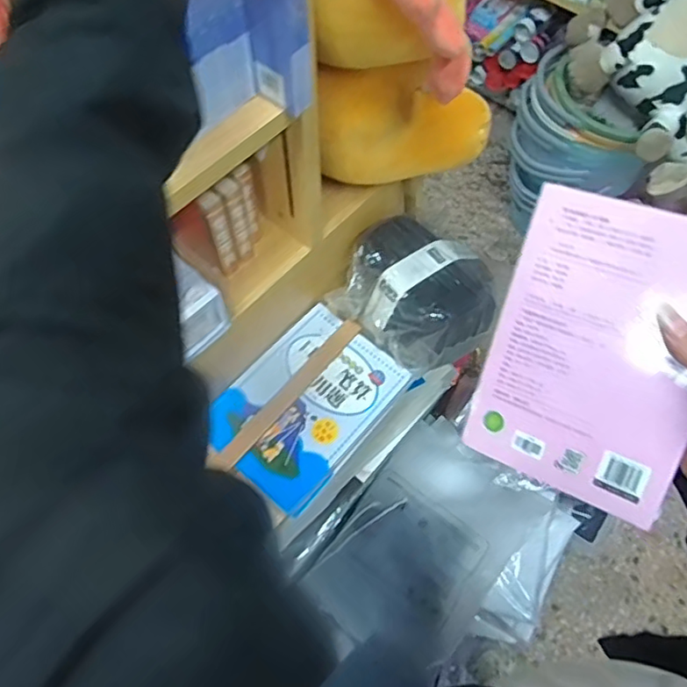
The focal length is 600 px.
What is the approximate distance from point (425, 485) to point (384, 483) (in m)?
0.08

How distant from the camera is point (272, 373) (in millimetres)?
1005

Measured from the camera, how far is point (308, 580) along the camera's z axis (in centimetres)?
111.6

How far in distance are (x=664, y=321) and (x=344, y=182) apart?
1.927 feet

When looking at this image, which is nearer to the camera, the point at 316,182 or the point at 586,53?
the point at 316,182

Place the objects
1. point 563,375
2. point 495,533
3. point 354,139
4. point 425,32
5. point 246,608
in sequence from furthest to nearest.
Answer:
1. point 495,533
2. point 354,139
3. point 425,32
4. point 563,375
5. point 246,608

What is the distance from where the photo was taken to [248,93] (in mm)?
644

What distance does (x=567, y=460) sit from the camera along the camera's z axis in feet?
1.42

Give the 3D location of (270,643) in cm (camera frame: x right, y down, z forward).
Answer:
(-2.2, 9.0, 18.3)

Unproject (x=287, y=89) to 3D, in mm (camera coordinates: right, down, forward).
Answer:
(-58, -266, 625)

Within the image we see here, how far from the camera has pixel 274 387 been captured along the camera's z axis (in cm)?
99.5

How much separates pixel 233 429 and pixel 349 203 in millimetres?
399

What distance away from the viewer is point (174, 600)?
0.565ft

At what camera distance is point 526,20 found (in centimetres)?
196.2

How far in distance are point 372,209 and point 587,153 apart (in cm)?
79.2

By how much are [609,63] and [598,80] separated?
0.366 ft

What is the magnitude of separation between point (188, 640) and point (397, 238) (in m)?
0.85

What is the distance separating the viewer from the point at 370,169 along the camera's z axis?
86.0 cm

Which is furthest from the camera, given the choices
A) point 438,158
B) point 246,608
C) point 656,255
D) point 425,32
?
point 438,158

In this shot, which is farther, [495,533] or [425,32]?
[495,533]

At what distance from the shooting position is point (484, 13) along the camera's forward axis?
2.02m

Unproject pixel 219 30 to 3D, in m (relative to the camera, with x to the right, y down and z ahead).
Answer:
(-0.117, -0.298, 0.569)

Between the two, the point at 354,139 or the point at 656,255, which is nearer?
the point at 656,255
